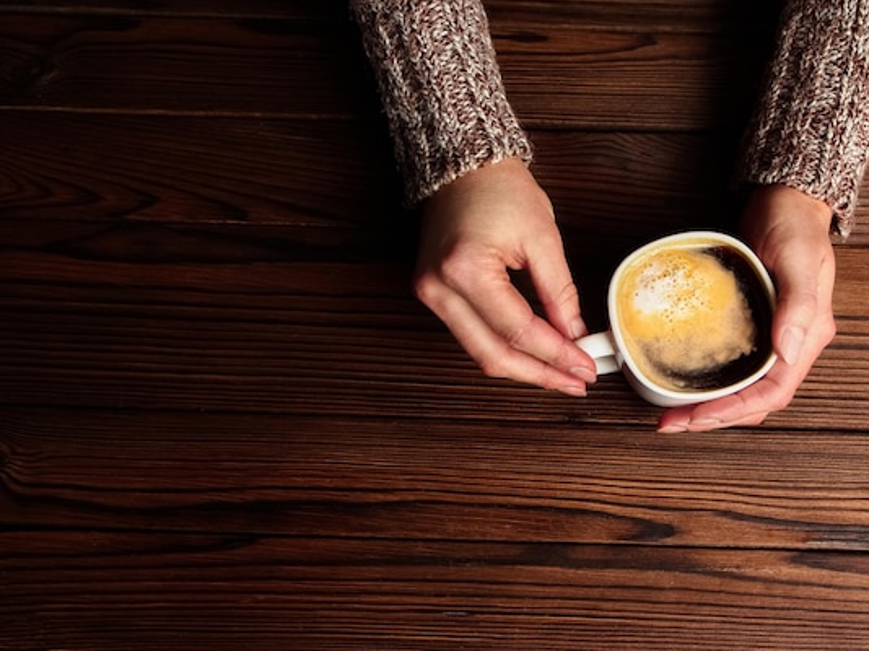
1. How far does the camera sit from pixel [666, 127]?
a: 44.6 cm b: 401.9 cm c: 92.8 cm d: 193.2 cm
c
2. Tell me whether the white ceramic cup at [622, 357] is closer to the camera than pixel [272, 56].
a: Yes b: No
a
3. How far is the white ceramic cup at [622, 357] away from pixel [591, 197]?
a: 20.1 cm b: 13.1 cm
a
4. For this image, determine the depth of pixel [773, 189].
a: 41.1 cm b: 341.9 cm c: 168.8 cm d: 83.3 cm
d
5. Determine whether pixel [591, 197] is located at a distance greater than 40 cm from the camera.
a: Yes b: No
a
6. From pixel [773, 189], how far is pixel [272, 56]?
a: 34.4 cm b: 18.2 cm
a
